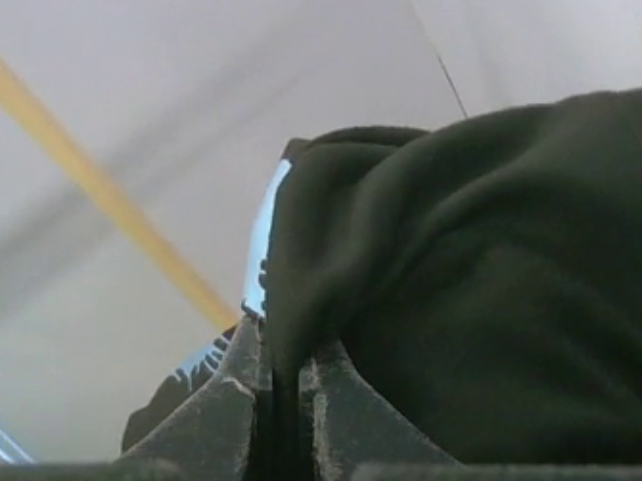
1. Would the surface at x=334, y=91 be more than 400 mm from the camera in this shot?
yep
2. What's farther from the viewpoint: the surface at x=604, y=46 or the surface at x=184, y=347?
surface at x=184, y=347
3. What's the camera depth reading for the surface at x=48, y=35 in millimetres? Roughly is fine. Number only.
569
4. The surface at x=161, y=351 — depth in millimetres? Roughly is fine. Number only.
759
